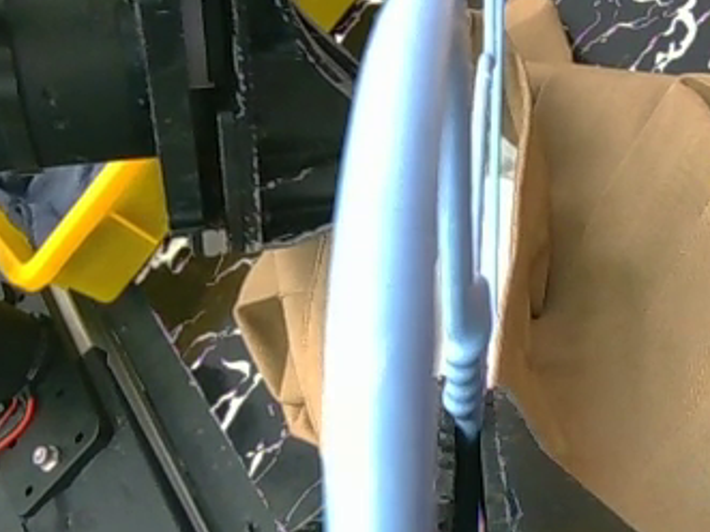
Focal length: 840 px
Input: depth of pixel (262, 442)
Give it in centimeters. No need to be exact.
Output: 41
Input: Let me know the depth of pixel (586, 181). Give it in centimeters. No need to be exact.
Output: 31
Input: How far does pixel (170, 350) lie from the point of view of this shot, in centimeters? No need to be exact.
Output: 49
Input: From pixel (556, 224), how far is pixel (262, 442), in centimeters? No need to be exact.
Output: 19
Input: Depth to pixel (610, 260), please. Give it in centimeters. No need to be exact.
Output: 29
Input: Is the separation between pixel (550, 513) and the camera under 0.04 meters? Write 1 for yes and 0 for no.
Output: 0
